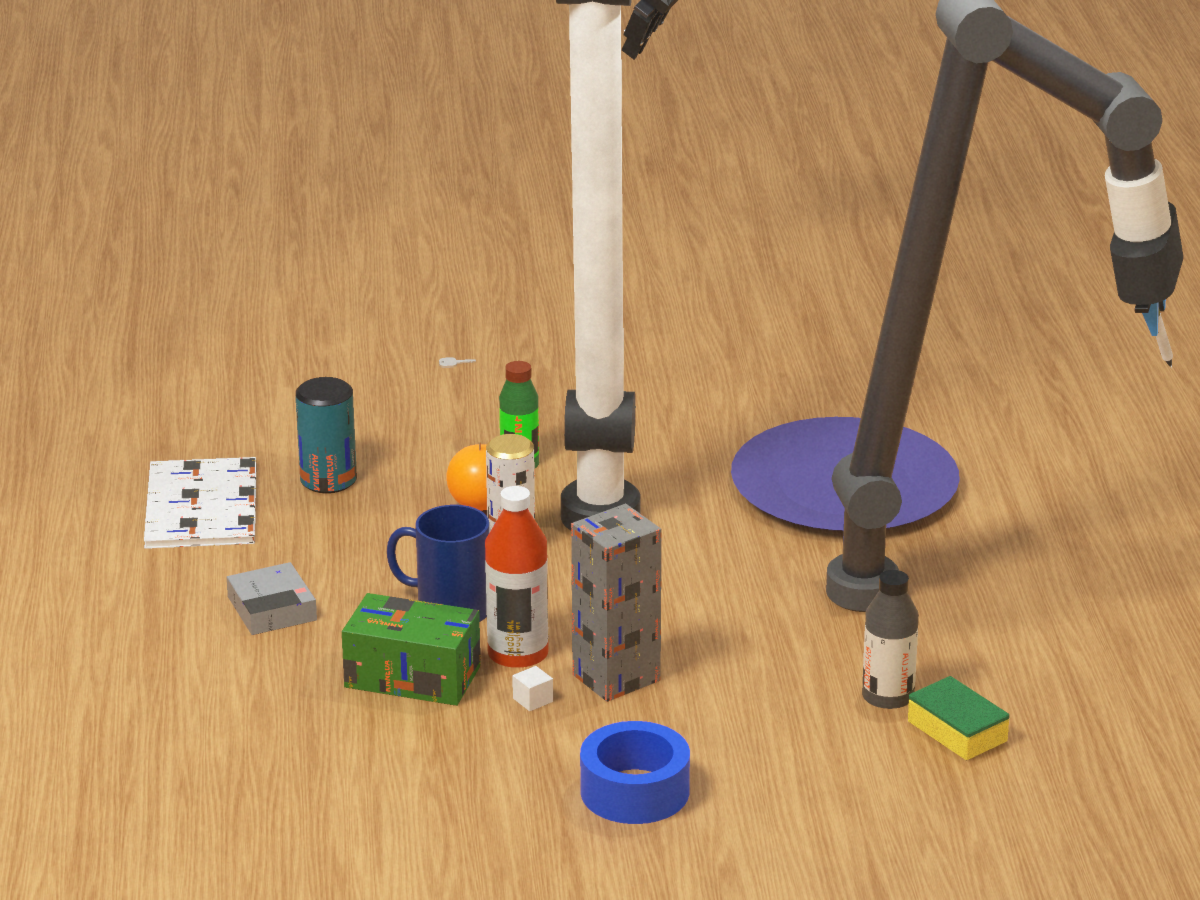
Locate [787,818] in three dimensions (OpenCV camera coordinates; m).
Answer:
(0.184, 0.362, 3.157)

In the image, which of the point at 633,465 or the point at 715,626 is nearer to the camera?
the point at 715,626

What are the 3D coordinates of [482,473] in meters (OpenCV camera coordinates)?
(-0.133, 0.027, 3.631)

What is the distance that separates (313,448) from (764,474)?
0.52 m

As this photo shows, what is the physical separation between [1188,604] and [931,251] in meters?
0.52

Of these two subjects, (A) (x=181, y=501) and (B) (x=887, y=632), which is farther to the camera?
(A) (x=181, y=501)

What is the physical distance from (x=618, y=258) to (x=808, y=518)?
399 mm

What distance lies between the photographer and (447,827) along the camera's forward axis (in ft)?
10.32

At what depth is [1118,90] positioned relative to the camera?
3249mm

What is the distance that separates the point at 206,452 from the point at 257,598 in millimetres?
381

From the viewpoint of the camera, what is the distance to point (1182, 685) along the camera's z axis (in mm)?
3359

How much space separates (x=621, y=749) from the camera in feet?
10.55

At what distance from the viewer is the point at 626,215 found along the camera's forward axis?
4358mm

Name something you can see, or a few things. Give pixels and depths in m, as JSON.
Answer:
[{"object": "sponge", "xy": [958, 717], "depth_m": 3.248}, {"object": "block", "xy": [532, 688], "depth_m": 3.308}]

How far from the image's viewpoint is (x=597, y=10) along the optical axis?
10.718 ft

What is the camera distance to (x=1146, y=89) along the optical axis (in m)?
4.73

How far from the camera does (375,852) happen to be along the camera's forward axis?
3110mm
